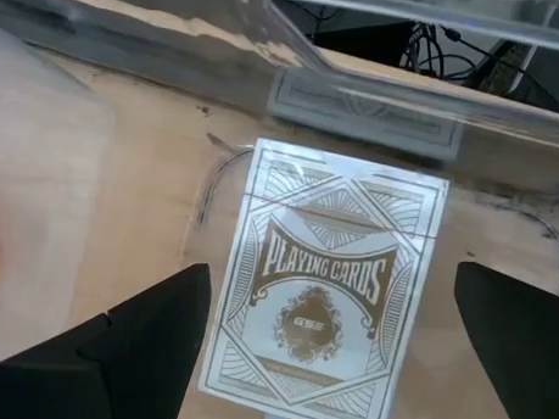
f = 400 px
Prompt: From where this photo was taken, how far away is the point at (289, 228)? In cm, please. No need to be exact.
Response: The depth of the point at (289, 228) is 13 cm.

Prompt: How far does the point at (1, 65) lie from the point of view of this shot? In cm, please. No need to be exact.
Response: In this image, the depth of the point at (1, 65) is roughly 18 cm.

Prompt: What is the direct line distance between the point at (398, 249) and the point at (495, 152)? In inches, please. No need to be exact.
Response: The point at (398, 249) and the point at (495, 152) are 2 in apart.

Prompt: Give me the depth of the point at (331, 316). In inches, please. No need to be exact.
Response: Measured from the camera, the point at (331, 316) is 5 in away.

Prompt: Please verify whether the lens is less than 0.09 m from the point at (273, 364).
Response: No.

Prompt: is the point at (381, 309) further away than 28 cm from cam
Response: No.

